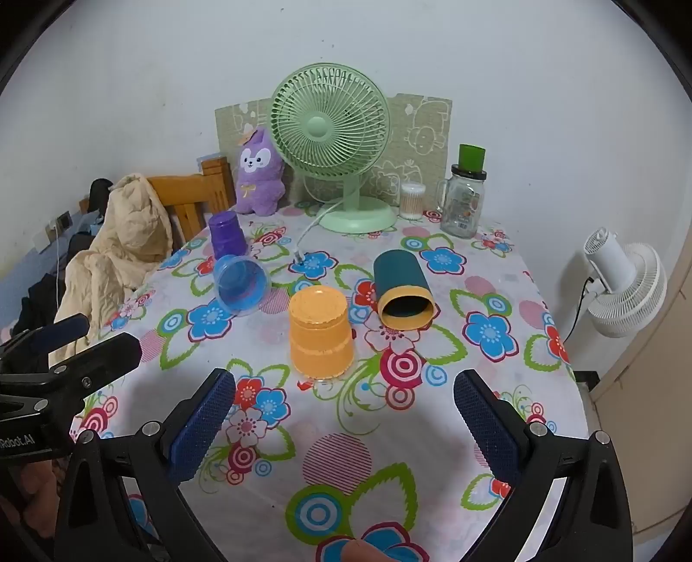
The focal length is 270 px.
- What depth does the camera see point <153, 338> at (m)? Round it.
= 0.30
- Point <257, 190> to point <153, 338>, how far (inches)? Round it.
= 16
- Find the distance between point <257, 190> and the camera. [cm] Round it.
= 56
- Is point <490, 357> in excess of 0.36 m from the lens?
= No.
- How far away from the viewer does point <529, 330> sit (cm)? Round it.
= 30
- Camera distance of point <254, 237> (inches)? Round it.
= 20
